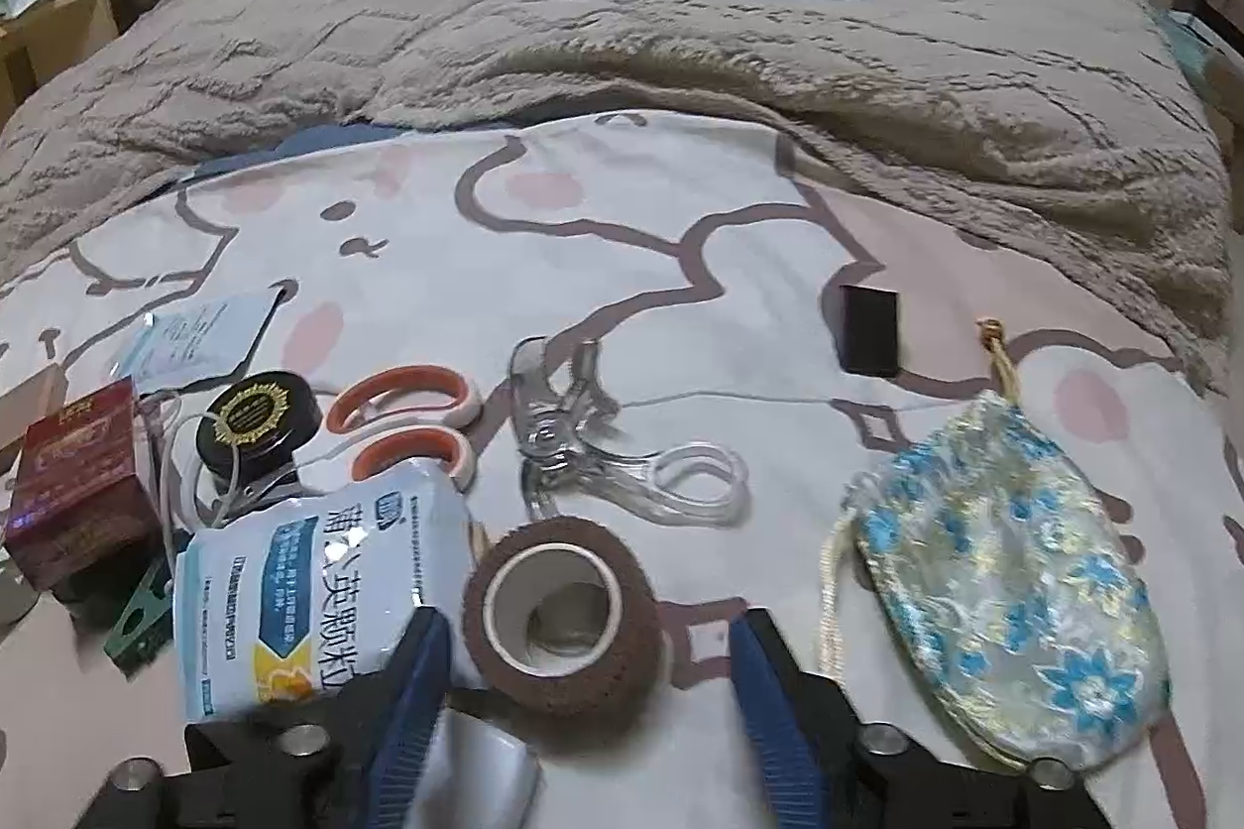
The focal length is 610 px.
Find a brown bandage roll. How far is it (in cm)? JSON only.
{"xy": [557, 608], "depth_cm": 13.8}
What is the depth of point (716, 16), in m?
0.337
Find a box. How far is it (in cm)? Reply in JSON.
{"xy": [83, 474], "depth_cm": 14.6}
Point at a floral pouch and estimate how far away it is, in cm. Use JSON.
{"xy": [1009, 586], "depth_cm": 13.5}
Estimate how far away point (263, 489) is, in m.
0.180
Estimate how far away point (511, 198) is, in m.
0.304
